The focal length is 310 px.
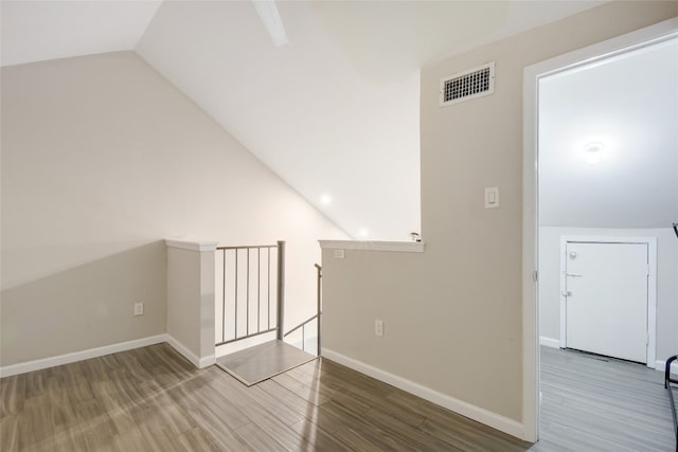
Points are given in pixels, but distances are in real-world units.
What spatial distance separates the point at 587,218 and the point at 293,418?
10.8 feet

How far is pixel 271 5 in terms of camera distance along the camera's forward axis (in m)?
1.61

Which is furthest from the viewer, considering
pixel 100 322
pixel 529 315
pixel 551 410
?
pixel 100 322

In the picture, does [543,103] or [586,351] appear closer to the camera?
[543,103]

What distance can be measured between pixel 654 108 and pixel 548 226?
152 cm

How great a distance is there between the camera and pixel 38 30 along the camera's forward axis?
7.06 ft

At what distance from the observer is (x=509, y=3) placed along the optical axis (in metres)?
1.65

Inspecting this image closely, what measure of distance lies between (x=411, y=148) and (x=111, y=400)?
10.5 feet

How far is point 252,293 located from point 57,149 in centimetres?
257

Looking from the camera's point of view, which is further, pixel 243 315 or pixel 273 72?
pixel 243 315

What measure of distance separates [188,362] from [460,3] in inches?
135

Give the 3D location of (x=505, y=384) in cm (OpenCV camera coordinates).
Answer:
(99, 94, 183)

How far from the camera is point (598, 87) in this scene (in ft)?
7.22

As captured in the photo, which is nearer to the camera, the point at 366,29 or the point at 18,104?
the point at 366,29

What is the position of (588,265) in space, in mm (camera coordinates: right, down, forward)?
(2550, 401, 3154)

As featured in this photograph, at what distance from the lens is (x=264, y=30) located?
2.50 meters

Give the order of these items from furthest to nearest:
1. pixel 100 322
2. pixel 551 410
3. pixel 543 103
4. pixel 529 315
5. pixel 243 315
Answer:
1. pixel 243 315
2. pixel 100 322
3. pixel 543 103
4. pixel 551 410
5. pixel 529 315

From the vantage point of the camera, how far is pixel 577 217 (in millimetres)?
3139

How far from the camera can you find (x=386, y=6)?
197 cm

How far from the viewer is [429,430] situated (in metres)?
1.83

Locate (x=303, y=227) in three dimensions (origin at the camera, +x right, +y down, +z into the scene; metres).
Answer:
(-0.57, 0.02, 4.92)

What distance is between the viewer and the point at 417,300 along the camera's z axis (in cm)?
221

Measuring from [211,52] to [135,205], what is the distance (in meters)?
1.71
